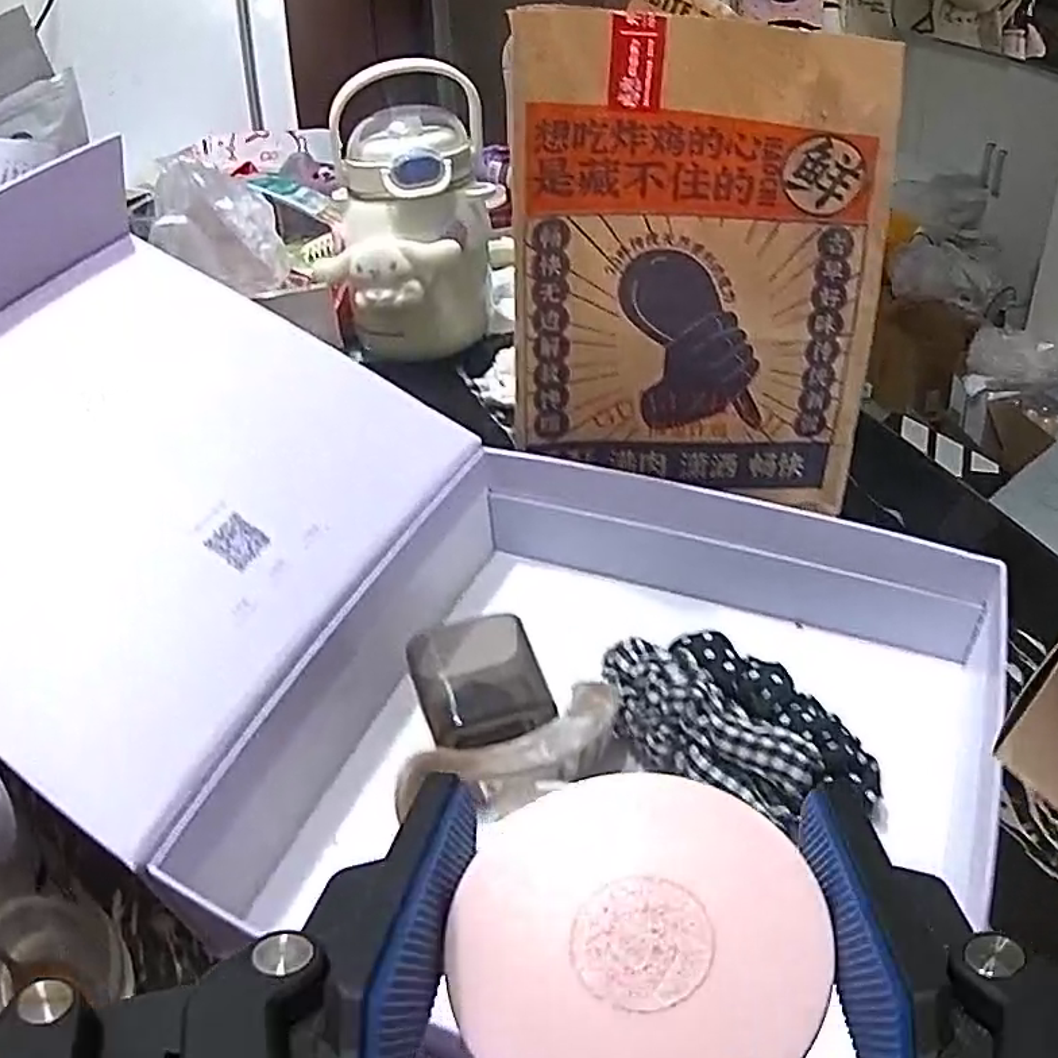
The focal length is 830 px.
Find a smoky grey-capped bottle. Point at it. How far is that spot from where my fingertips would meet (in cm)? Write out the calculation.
Where the fingertips would meet: pixel (628, 797), depth ≈ 13.1 cm
Smoky grey-capped bottle: pixel (486, 695), depth ≈ 27.3 cm
Forward = object depth - fingertip depth = 27.3 - 13.1 = 14.2 cm
Right of the fingertips ≈ -4.8 cm
Down from the fingertips ≈ 0.3 cm
Total distance = √(forward² + right² + down²) = √(14.2² + (-4.8)² + 0.3²) = 15.0 cm
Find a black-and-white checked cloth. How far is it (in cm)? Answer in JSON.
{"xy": [742, 722], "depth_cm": 26.4}
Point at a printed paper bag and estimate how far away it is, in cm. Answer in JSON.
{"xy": [702, 263], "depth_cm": 31.3}
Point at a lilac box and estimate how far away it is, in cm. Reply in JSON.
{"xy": [742, 533], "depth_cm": 32.9}
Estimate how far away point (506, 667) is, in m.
0.282
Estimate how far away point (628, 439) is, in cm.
36.0
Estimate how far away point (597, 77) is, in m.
0.259
